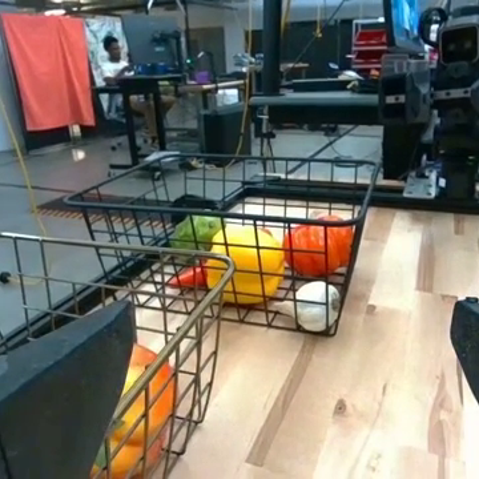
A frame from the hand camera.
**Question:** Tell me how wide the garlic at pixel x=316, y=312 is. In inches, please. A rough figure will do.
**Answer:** A gripper closing on the garlic at pixel x=316, y=312 needs an opening of about 2 inches.

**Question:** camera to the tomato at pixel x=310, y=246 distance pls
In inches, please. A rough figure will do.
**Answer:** From the lens, the tomato at pixel x=310, y=246 is about 19 inches away.

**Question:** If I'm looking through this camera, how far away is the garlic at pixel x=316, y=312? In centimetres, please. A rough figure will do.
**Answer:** Measured from the camera, the garlic at pixel x=316, y=312 is 40 centimetres away.

